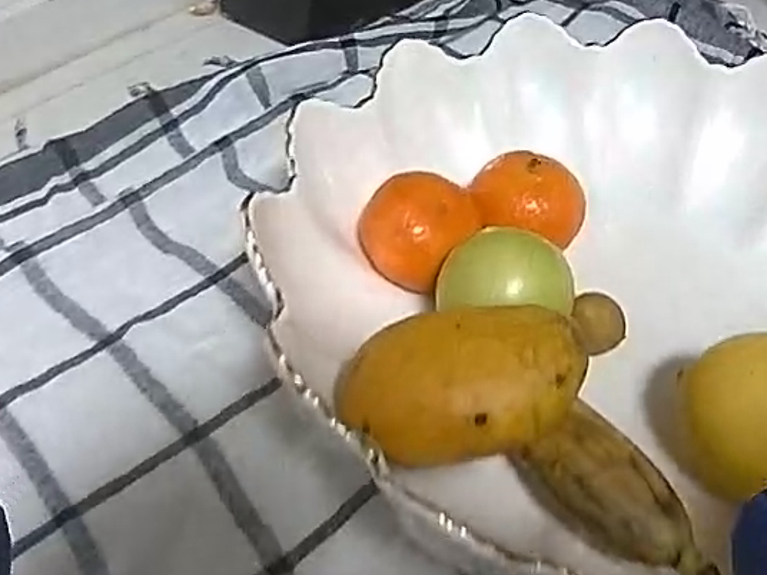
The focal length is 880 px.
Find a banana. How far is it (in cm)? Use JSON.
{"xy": [611, 482], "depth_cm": 24.1}
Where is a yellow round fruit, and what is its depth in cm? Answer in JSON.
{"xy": [764, 418], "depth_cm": 24.2}
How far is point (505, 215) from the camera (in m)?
0.339
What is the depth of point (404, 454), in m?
0.248
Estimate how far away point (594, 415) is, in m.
0.264
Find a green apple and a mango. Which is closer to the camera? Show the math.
Green apple: at (504, 275), depth ≈ 29.1 cm
Mango: at (464, 386), depth ≈ 24.6 cm
Compare the depths: 24.6 < 29.1
Answer: mango
